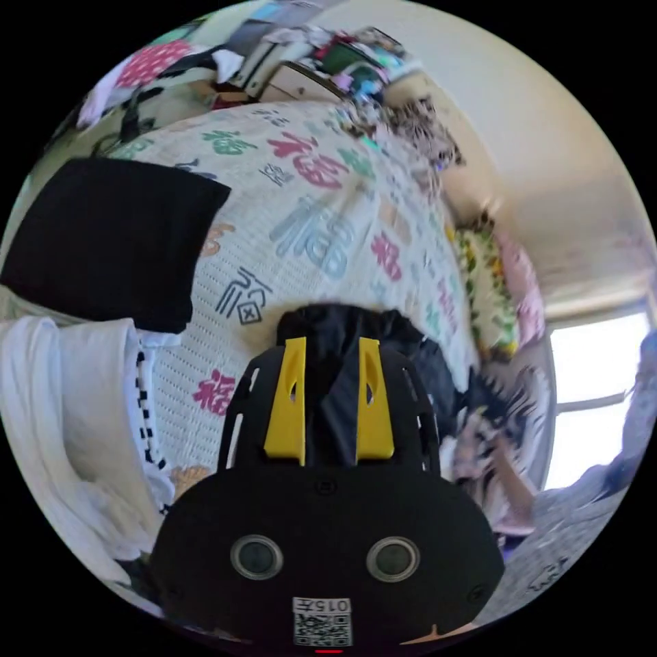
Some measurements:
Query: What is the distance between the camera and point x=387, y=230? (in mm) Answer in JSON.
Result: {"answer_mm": 483}
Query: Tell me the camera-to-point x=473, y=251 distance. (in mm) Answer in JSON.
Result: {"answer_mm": 1023}
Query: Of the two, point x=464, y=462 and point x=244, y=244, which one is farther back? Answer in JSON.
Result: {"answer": "point x=464, y=462"}
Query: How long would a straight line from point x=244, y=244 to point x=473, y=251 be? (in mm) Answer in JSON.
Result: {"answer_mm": 1430}
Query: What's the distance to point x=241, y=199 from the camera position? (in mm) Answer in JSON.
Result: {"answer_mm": 234}
